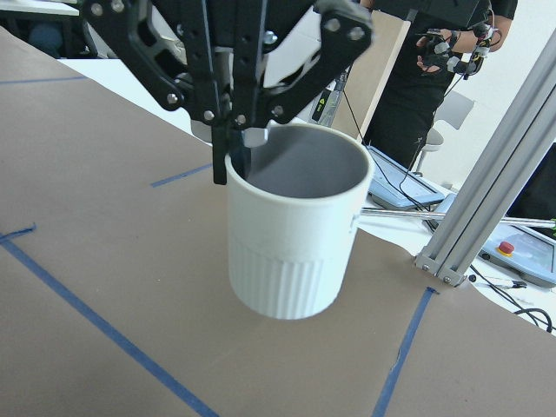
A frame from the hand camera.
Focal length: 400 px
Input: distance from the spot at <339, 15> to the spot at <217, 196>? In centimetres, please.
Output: Roughly 48.4cm
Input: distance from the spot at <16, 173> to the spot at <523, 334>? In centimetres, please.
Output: Roughly 69.9cm
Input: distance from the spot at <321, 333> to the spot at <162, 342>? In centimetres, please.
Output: Roughly 16.6cm
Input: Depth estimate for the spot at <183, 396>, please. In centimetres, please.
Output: Roughly 33.0cm
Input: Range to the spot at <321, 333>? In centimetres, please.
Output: Roughly 43.3cm
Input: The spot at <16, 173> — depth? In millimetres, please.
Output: Roughly 518mm
